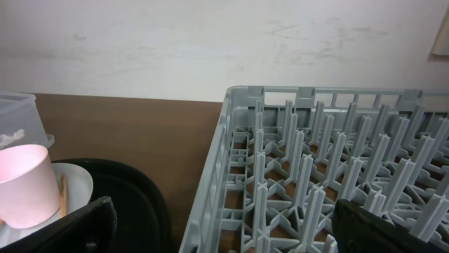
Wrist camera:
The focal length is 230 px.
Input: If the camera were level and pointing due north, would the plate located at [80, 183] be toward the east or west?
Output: West
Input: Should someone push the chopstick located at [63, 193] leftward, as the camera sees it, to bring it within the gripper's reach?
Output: No
